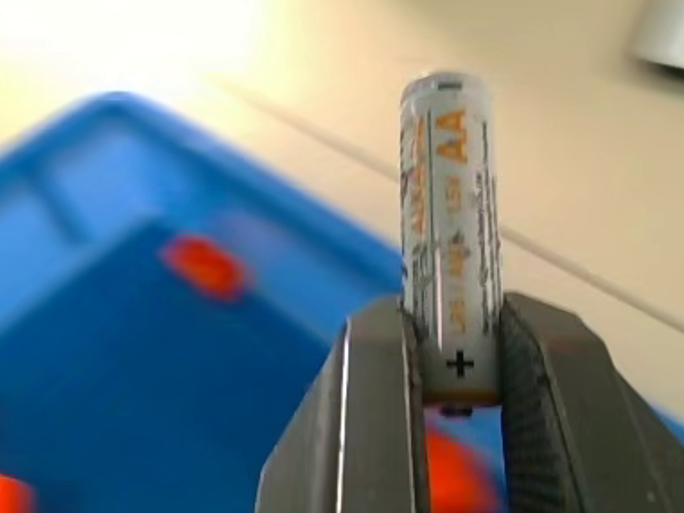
### i need the depth for point x=304, y=409
(in cm) Roughly is fine. Write numbers in words.
Seven centimetres.

### i need the depth for the battery at x=447, y=228
(in cm) Roughly is fine. Write numbers in words.
Ten centimetres.

### i need the depth for point x=232, y=199
(in cm) Roughly is fine. Write numbers in words.
Twenty-four centimetres.

### i need the depth for point x=634, y=476
(in cm) Roughly is fine. Write numbers in words.
Six centimetres.

### i need the depth for point x=641, y=15
(in cm) Roughly is fine. Write numbers in words.
Thirty-three centimetres.

### i need the depth for point x=325, y=377
(in cm) Roughly is fine. Write numbers in words.
Eight centimetres.

### which one is more distant point x=313, y=253 or point x=302, y=112
Point x=302, y=112.

